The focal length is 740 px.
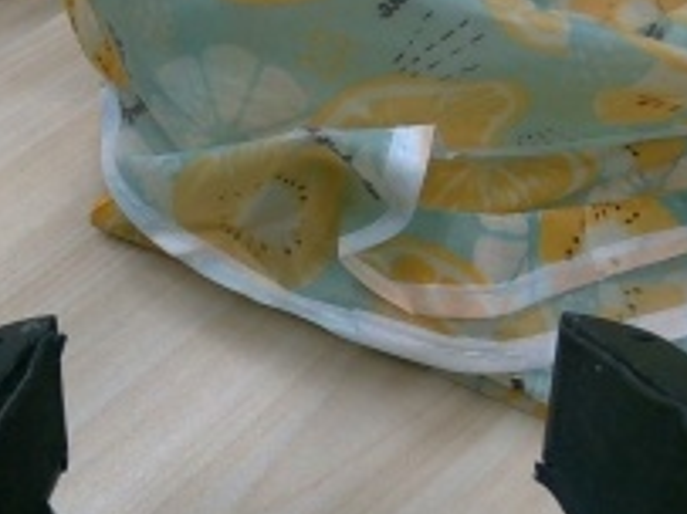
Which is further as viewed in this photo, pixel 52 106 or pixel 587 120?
pixel 52 106

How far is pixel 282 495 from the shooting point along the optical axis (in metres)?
0.16

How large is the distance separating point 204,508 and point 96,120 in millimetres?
123

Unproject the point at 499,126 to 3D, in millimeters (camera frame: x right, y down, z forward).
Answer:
(31, -26, 155)

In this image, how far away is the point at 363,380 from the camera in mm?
179

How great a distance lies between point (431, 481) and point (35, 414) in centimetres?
10.6

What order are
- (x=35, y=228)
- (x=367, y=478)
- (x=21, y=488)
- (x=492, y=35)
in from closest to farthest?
(x=21, y=488), (x=492, y=35), (x=367, y=478), (x=35, y=228)

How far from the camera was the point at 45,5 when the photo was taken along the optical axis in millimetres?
242

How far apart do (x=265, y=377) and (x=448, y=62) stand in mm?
83

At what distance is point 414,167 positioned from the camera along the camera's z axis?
14.1 centimetres

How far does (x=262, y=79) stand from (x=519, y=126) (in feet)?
0.17

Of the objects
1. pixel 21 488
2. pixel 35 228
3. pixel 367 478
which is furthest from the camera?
pixel 35 228

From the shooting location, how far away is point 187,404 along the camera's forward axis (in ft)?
0.56

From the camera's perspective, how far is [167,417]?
0.552 ft

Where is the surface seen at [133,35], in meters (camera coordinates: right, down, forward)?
(-0.047, -0.049, 0.162)

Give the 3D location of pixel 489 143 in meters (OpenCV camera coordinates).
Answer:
(0.029, -0.023, 0.158)

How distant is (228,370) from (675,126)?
11.1 cm

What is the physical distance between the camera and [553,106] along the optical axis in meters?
0.15

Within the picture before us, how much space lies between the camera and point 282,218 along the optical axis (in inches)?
6.56

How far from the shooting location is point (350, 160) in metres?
0.15

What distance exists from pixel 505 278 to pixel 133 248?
96 mm

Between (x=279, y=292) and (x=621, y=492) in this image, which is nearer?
(x=621, y=492)

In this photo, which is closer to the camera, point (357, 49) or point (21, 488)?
point (21, 488)
